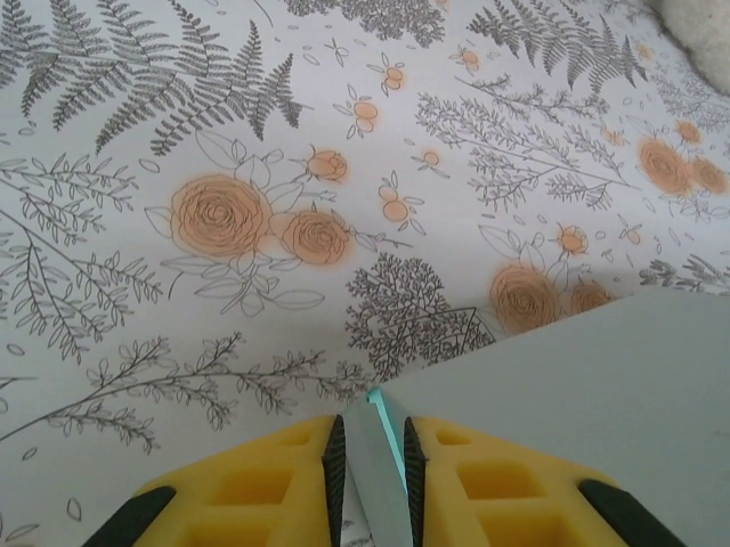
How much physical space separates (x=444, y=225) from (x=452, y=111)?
79mm

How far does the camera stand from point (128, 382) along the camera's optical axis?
0.497 feet

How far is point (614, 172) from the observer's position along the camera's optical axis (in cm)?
28.0

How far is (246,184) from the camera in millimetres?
196

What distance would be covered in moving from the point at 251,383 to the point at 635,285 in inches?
8.36

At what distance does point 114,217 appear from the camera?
0.565ft

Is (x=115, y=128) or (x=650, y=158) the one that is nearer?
(x=115, y=128)

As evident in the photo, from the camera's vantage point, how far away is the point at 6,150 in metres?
0.169

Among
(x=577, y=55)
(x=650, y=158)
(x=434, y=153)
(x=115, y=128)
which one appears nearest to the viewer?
(x=115, y=128)

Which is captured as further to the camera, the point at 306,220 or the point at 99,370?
the point at 306,220

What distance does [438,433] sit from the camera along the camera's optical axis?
0.262 ft

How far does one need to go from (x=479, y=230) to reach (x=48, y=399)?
0.192 metres

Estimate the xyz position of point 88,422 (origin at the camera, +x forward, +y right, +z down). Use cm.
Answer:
(14.3, -9.1, 4.8)

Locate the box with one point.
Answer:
(570, 388)

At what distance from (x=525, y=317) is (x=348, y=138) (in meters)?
0.124

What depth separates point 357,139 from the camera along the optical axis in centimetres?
22.6

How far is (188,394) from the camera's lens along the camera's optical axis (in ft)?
0.510

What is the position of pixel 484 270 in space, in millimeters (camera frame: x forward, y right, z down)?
(218, 56, -2)
